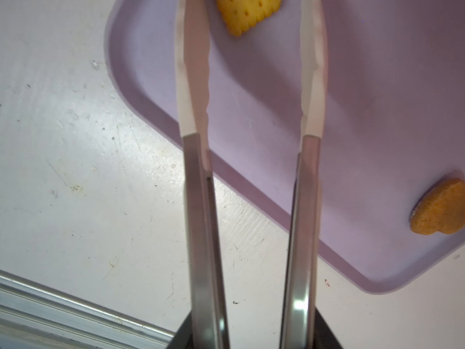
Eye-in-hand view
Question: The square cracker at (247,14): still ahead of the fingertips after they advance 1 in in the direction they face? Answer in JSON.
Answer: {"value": true}

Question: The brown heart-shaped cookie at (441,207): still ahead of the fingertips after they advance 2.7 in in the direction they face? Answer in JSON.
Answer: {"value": true}

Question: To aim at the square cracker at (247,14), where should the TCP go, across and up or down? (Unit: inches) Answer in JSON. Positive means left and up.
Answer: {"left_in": 0, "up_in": 5}

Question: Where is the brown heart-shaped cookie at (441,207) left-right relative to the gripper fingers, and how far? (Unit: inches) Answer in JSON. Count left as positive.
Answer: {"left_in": -6}

